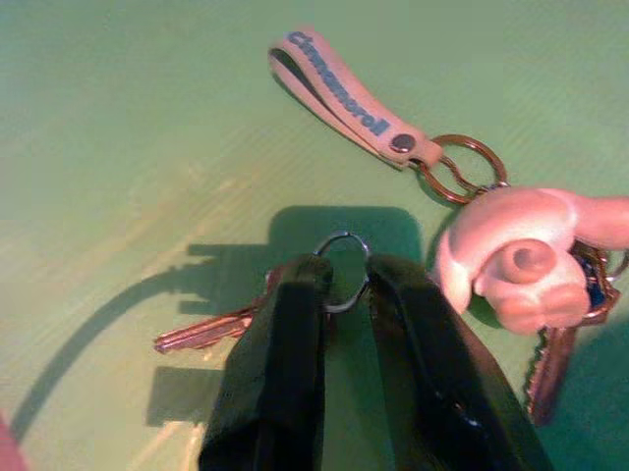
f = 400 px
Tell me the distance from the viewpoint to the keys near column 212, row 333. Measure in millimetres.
approx. 123 mm

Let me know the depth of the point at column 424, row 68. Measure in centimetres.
approx. 15.1 cm

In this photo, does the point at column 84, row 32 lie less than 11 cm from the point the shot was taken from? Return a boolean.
false

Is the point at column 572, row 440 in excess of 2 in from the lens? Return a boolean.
true

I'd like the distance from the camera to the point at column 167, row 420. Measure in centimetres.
approx. 11.5 cm

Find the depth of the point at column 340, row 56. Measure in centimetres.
approx. 15.8 cm

